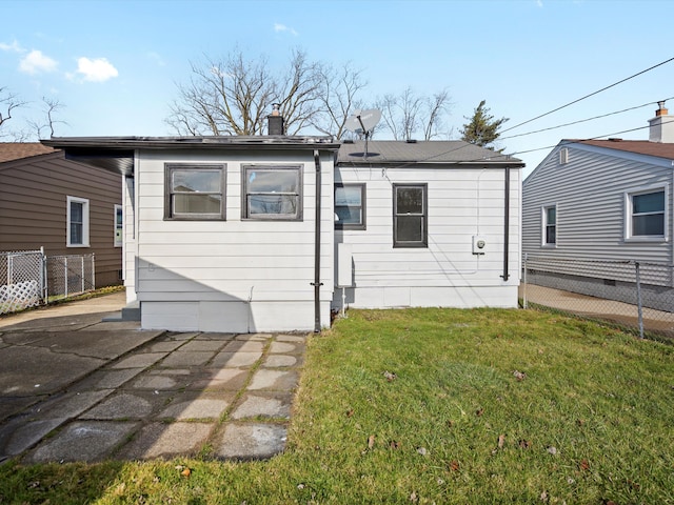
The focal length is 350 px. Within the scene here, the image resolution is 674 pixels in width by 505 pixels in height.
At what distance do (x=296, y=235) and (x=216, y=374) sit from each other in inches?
98.8

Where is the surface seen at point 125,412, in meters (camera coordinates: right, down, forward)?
(-1.79, 1.36, 2.93)

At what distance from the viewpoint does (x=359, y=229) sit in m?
7.52

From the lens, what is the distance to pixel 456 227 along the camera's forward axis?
299 inches

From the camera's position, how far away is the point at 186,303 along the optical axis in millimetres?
5664

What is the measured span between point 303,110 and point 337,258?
18456 mm

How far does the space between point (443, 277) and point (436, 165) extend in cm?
245

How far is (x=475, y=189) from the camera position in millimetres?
7617

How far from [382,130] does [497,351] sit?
77.3ft

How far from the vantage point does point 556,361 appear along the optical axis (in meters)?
4.15

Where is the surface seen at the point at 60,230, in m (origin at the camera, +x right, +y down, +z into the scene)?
(-7.78, -0.61, 9.75)

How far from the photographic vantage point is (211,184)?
562 cm

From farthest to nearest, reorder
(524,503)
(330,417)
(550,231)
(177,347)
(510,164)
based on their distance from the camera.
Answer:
(550,231) > (510,164) > (177,347) > (330,417) > (524,503)

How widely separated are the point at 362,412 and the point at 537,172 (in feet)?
41.5

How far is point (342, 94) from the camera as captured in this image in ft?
79.1

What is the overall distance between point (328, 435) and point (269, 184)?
4.10 meters

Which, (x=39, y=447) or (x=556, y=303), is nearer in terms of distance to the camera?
(x=39, y=447)

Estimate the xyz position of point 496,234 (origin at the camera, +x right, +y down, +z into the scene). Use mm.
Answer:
(3499, -404, 7598)

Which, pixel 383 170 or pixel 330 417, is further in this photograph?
pixel 383 170

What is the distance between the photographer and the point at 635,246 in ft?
27.9

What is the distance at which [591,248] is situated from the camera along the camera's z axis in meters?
9.89

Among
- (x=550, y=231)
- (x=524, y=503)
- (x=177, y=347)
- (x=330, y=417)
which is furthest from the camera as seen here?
(x=550, y=231)
